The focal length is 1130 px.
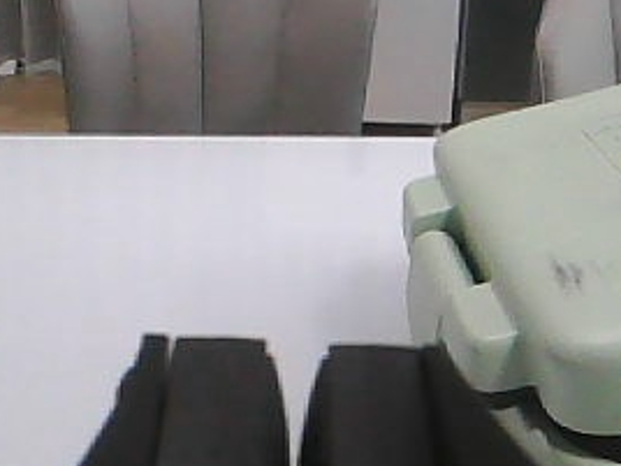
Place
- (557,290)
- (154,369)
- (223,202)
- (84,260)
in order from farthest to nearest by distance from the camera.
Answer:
1. (223,202)
2. (84,260)
3. (557,290)
4. (154,369)

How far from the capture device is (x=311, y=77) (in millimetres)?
1731

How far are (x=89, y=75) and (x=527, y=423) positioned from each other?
1282 mm

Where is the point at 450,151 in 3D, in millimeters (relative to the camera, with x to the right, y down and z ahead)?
(70, -40, 565)

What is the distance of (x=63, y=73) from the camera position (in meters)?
1.601

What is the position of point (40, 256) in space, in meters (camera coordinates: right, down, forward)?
(-0.161, 0.014, 0.680)

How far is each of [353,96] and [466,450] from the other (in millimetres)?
1641

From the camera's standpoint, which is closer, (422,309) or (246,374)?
(246,374)

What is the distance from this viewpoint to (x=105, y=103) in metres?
1.626

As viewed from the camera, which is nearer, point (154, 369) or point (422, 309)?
point (154, 369)

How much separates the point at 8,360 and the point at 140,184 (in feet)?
0.850

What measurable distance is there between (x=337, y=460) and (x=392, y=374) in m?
0.015

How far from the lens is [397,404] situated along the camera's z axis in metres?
0.106

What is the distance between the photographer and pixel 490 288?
450 mm

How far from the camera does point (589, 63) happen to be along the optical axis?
1.333m

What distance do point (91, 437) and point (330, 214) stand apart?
0.981 feet

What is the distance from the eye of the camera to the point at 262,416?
0.101m

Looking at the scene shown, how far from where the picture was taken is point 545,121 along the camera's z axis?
1.850ft

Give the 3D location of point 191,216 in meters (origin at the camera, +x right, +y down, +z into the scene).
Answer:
(-0.079, -0.011, 0.748)

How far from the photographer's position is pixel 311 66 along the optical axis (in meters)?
1.726

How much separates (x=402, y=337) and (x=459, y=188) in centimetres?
10.3

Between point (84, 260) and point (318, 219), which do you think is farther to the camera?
point (318, 219)

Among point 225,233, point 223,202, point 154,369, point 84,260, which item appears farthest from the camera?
point 223,202
